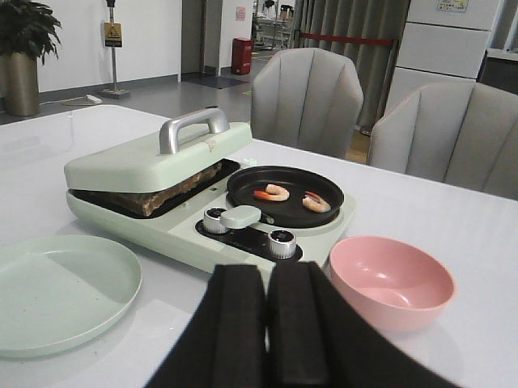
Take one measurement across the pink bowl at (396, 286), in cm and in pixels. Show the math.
Real size ≈ 13.2 cm
Edges: (348, 237), (432, 321)
Size in the image = sqrt((432 - 348)^2 + (321 - 237)^2) = 119 px
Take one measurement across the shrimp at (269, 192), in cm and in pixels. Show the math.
Real size ≈ 5.3 cm
Edges: (253, 192), (289, 192)
Size in the image = 289 - 253 = 36 px
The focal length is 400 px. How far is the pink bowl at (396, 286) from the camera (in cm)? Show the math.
Distance = focal length * real size / size in the image = 400 * 13.2 / 119 = 44.4 cm
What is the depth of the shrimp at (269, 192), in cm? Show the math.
Distance = focal length * real size / size in the image = 400 * 5.3 / 36 = 58.9 cm
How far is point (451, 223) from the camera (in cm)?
69.0
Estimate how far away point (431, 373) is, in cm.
6.7
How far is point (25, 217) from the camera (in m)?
0.573
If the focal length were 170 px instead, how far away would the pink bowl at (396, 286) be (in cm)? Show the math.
Distance = focal length * real size / size in the image = 170 * 13.2 / 119 = 18.9 cm
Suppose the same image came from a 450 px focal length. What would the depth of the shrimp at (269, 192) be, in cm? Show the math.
Distance = focal length * real size / size in the image = 450 * 5.3 / 36 = 66.2 cm
